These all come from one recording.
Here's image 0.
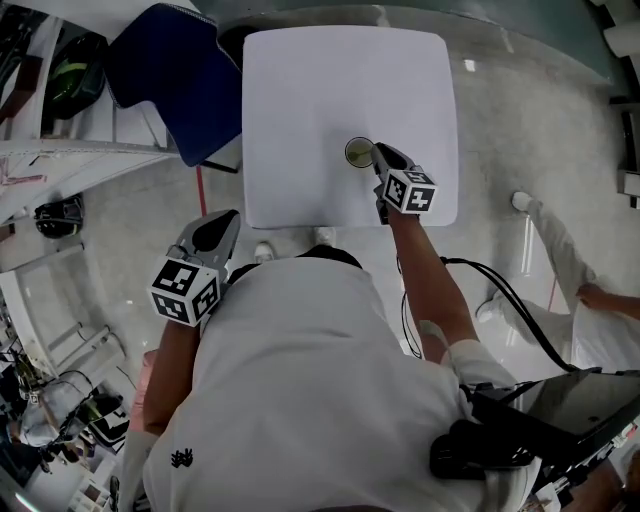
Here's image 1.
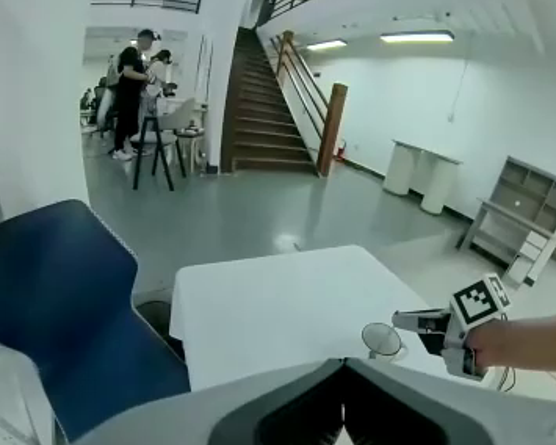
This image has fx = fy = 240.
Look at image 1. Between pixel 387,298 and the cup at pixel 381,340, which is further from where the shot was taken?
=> pixel 387,298
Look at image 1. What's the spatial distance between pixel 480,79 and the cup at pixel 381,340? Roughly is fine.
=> 358 centimeters
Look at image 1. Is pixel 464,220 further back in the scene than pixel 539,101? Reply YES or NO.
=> YES
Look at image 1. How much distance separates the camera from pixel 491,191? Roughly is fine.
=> 216 centimeters
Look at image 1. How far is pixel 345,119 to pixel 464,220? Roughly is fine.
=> 296 centimeters
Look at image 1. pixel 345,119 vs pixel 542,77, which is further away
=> pixel 345,119
